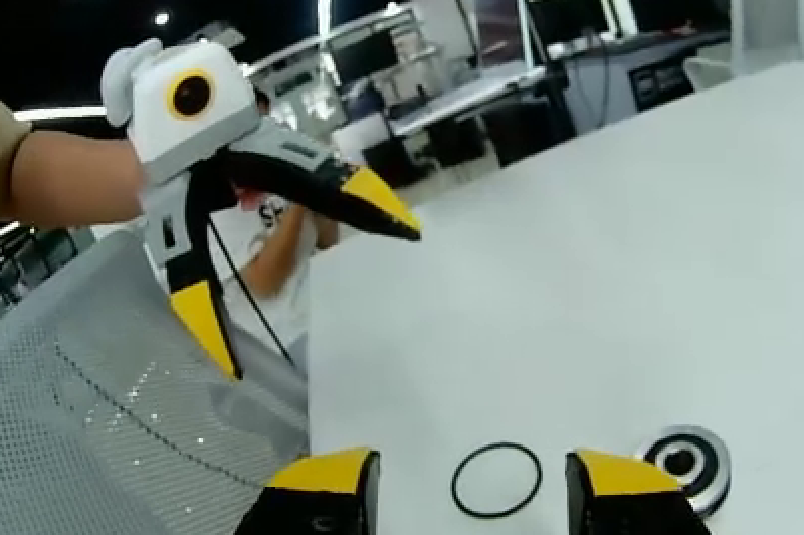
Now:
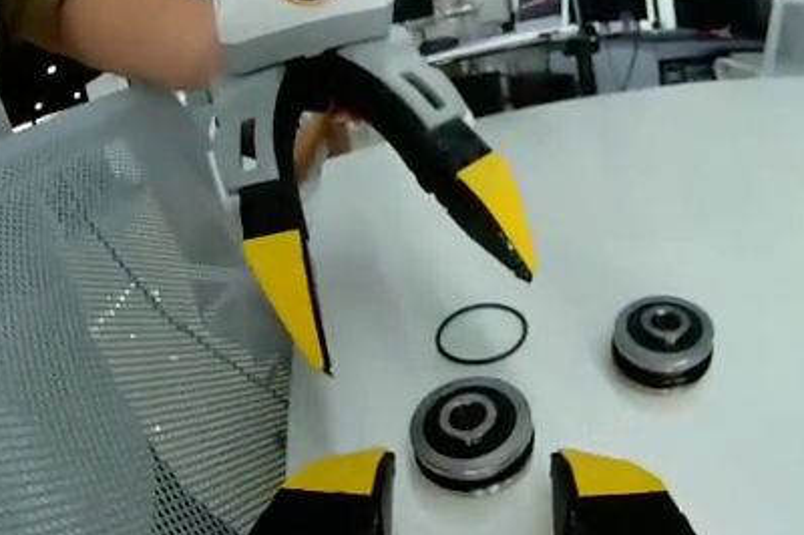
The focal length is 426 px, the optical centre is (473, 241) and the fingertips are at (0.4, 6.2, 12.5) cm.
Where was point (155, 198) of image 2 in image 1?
[148, 346]
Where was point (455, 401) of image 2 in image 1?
out of view
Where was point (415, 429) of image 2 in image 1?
out of view
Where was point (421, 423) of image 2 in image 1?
out of view
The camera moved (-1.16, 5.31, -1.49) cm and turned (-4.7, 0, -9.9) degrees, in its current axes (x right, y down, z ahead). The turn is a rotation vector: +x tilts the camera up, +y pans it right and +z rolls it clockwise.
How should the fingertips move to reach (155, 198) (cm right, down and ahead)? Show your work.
Same point in image 1: (148, 346)
Lens distortion: too large to triangulate
Estimated depth ≈ 21.5 cm
Right of the camera ≈ -20.2 cm
Down from the camera ≈ -2.8 cm
Offset = (right, down, depth) − fingertips = (-20.2, -2.8, 21.5) − (0.4, 6.2, 12.5) = (-20.6, -9.0, 9.0) cm
Between the fingers? no
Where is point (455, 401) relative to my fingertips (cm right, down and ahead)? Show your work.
Same point in image 1: out of view, so can't triangulate
Estimated depth ≈ 14.1 cm
Right of the camera ≈ -0.6 cm
Down from the camera ≈ 5.5 cm
Offset = (right, down, depth) − fingertips = (-0.6, 5.5, 14.1) − (0.4, 6.2, 12.5) = (-1.0, -0.7, 1.6) cm
Between the fingers? no
